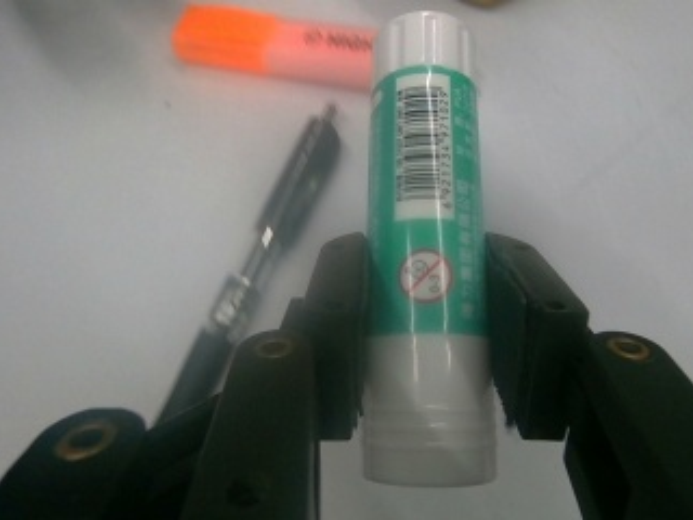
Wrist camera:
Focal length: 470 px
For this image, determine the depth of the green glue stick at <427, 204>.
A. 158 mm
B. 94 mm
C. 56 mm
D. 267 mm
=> B
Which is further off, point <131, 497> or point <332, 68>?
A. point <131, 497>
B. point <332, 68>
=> B
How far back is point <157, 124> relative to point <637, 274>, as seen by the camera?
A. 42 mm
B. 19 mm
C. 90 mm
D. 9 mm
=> A
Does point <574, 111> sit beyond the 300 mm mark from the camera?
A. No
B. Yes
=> A
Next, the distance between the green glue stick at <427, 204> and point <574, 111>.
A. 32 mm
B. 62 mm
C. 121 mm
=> C
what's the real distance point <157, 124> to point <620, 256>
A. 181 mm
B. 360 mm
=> A
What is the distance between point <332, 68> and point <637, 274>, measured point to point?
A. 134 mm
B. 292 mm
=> A
